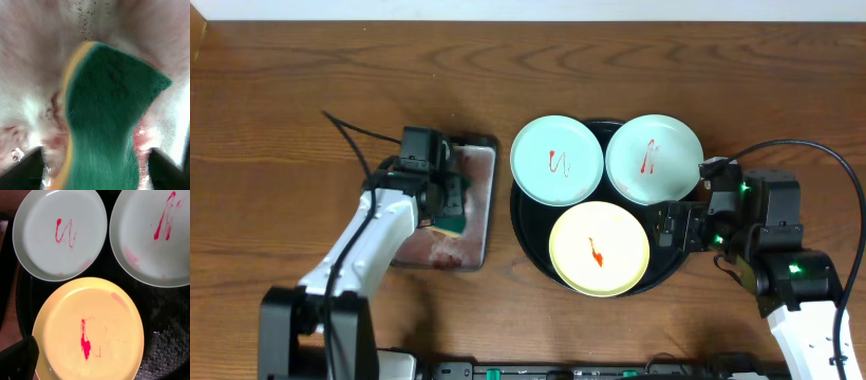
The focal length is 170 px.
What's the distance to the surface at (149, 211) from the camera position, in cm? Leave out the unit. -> 24.9
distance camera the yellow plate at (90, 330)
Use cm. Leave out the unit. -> 26.9
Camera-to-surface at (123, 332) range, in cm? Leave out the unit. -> 24.3
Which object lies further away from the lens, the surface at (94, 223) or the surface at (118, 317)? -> surface at (94, 223)
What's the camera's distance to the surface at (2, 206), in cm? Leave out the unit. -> 45.9
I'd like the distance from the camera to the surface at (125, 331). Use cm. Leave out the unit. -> 24.3
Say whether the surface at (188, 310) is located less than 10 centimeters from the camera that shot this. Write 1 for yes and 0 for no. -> 0
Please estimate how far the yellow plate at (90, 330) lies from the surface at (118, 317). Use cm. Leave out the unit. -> 5.1
